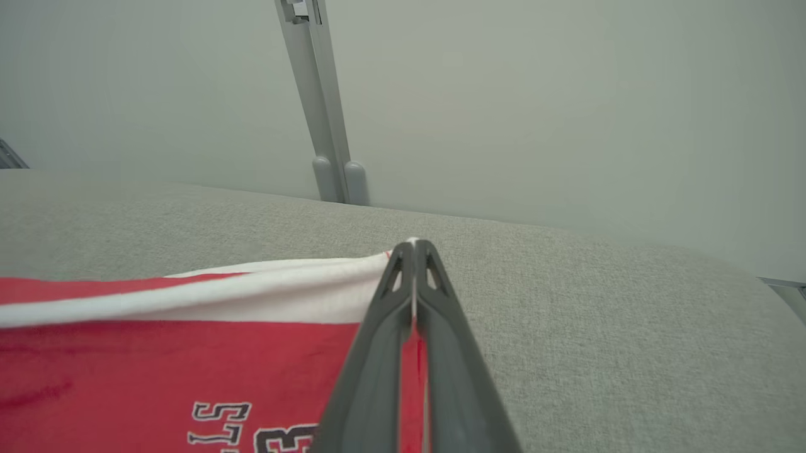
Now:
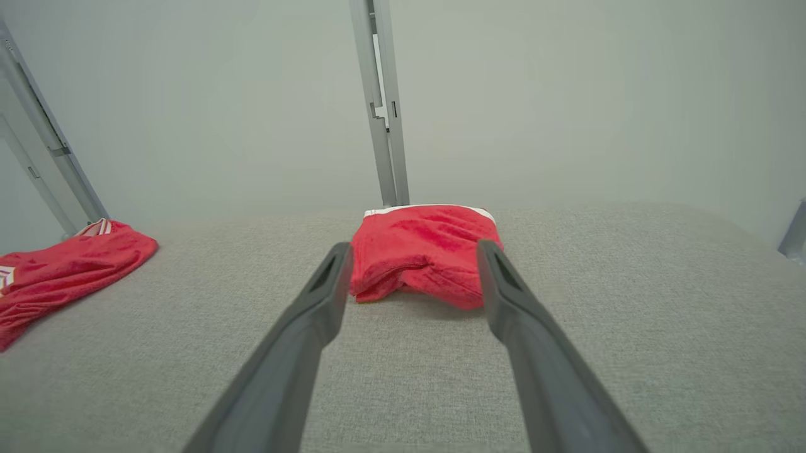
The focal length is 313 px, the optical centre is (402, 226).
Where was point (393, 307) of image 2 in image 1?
out of view
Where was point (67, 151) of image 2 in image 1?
out of view
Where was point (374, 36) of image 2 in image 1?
out of view
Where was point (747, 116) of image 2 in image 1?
out of view
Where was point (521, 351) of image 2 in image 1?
on the gripper
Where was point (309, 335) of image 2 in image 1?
on the gripper
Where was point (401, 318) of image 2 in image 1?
out of view
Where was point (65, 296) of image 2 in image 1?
out of view
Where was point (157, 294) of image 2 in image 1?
out of view
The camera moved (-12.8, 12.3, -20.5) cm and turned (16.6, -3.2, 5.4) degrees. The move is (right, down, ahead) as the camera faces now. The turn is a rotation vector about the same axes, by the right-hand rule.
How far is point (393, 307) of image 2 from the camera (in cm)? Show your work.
Match in image 1: out of view, so can't triangulate
Depth by eye ≈ 29.3 cm
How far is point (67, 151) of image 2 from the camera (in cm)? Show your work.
Match in image 1: out of view, so can't triangulate
Depth by eye ≈ 94.2 cm
